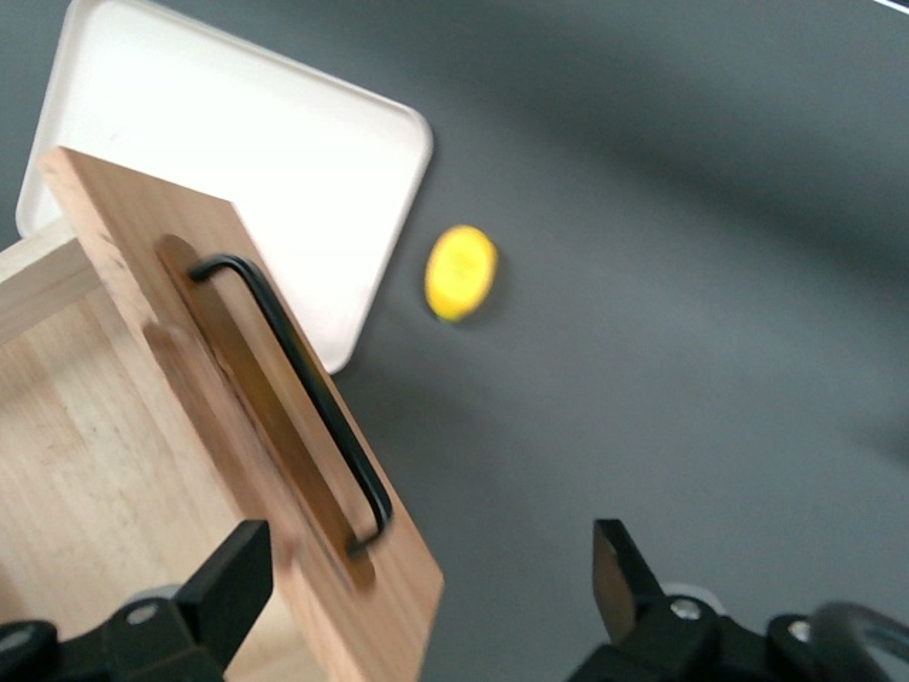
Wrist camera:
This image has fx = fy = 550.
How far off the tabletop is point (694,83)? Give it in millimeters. 0 mm.
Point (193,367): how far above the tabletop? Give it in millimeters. 359 mm.
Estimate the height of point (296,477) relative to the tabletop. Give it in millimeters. 348 mm.
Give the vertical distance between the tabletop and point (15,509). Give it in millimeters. 241 mm.
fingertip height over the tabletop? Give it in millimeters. 383 mm.
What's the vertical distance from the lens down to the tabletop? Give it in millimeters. 528 mm.
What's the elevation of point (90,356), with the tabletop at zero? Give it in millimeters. 248 mm.
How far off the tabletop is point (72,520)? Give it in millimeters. 242 mm.
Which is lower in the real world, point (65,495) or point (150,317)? Point (65,495).
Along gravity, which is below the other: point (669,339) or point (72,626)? Point (669,339).
